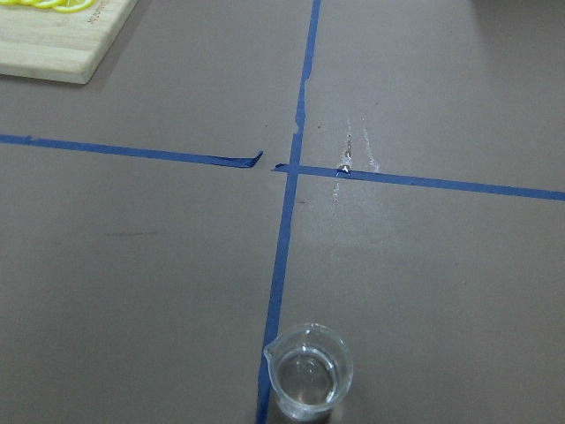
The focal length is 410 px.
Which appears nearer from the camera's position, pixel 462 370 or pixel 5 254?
pixel 462 370

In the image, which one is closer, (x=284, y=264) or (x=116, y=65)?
(x=284, y=264)

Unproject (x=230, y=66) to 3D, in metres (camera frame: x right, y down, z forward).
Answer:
(-0.061, -0.166, 0.470)

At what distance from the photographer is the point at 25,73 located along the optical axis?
0.446 meters

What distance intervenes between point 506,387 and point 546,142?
259 mm

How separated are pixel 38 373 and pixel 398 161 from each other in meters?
0.348

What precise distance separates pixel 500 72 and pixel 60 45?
50.4 centimetres

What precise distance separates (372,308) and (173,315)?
15.4 centimetres

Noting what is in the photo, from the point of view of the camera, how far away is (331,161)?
1.306 ft

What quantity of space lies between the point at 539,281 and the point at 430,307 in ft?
0.322

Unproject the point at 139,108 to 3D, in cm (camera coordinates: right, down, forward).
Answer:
(-15.2, -10.8, 43.1)

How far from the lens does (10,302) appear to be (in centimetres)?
31.5

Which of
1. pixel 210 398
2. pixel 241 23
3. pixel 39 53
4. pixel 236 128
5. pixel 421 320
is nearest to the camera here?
pixel 210 398

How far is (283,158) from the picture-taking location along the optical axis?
0.399 meters

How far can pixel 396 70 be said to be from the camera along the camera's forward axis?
47.3 centimetres

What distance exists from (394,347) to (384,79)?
0.300m

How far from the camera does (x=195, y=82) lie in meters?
0.455

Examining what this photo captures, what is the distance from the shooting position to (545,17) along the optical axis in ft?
1.759

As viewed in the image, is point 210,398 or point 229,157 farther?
point 229,157

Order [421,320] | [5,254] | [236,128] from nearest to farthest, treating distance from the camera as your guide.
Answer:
[421,320] < [5,254] < [236,128]

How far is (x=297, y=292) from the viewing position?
0.325m

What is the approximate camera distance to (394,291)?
0.327 meters

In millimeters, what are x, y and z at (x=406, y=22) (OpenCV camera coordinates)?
(158, -241, 523)
